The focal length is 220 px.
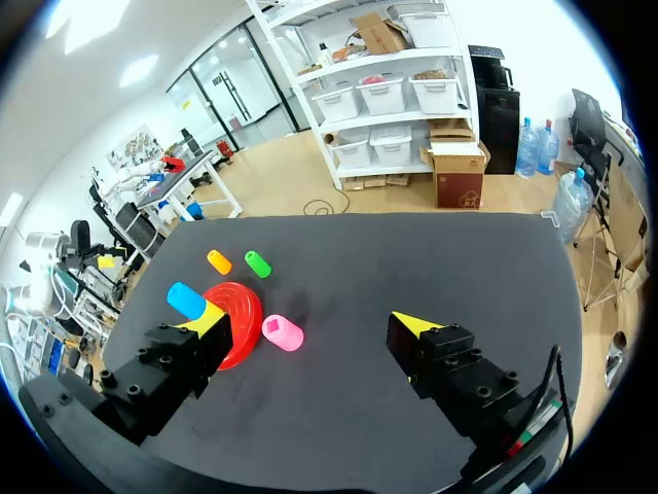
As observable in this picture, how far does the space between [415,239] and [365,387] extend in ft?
0.779

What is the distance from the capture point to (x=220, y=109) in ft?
12.478

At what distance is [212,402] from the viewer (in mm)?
253

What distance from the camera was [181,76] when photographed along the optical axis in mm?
3113

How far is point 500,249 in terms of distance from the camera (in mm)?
250

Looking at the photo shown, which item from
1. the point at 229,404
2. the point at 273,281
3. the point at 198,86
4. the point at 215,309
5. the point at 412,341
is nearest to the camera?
the point at 412,341

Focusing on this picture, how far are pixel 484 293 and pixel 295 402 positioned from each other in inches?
11.55

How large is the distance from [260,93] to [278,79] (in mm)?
504

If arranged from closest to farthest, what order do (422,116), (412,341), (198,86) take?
(412,341)
(422,116)
(198,86)

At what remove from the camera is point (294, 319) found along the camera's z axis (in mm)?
319

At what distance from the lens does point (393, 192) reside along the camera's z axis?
159.9 cm

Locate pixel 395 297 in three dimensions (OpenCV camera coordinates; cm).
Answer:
(10.9, 8.0, 28.2)

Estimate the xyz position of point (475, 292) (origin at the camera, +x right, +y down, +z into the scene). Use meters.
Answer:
(0.216, 0.071, 0.233)

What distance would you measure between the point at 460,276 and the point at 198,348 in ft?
1.028

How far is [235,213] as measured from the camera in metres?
2.229

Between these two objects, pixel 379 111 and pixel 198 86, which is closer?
pixel 379 111

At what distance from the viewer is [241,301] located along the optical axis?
0.356m

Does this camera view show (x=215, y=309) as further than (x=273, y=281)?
No

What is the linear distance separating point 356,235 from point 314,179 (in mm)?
1873

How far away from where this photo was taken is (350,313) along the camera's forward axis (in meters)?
0.293

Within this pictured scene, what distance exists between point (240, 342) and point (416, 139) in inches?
71.63

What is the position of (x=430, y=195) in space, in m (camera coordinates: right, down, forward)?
(0.844, -0.339, 1.441)

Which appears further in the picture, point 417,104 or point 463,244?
point 417,104
